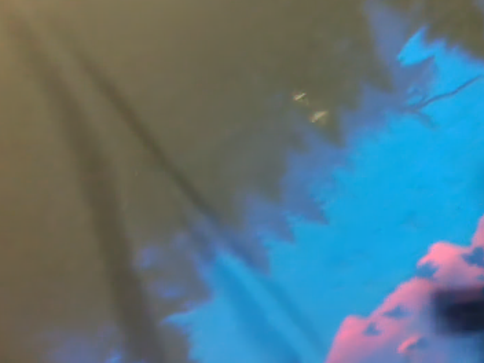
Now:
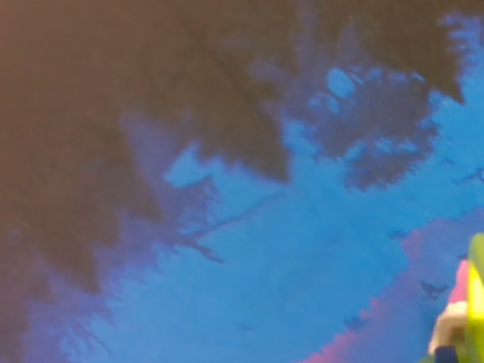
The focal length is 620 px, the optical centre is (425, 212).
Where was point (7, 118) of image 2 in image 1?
[273, 0]
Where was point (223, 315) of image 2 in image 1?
[436, 169]
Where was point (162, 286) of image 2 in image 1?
[391, 144]
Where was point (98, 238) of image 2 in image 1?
[342, 102]
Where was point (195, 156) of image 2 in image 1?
[422, 40]
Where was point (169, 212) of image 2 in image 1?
[399, 84]
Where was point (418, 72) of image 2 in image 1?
out of view
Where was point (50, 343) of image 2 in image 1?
[302, 184]
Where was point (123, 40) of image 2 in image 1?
out of view
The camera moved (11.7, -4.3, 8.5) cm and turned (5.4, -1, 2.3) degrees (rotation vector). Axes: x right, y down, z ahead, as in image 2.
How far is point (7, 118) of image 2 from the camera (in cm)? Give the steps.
Match in image 1: (273, 0)
Lens distortion: small
With the camera's turn undone = (273, 0) rotated by (-5.4, 1, -2.3) degrees = (281, 70)
Disparity in x = 281 − 7 = 274 px
Pixels from centre = 281 − 425 = -144 px
Depth = (focal length × move right − pixels from centre × move ahead) ÷ disparity = (620 × 11.7 − (-144) × 8.5) ÷ 274 = (7254 − (-1224)) ÷ 274 = 8478 ÷ 274 = 30.9 cm
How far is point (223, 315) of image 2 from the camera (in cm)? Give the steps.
Match in image 1: (436, 169)
Lens distortion: small
With the camera's turn undone = (436, 169) rotated by (-5.4, 1, -2.3) degrees = (446, 227)
Disparity in x = 446 − 223 = 223 px
Pixels from centre = 446 − 425 = 21 px
Depth = (focal length × move right − pixels from centre × move ahead) ÷ disparity = (620 × 11.7 − 21 × 8.5) ÷ 223 = (7254 − 178.5) ÷ 223 = 7075.5 ÷ 223 = 31.7 cm
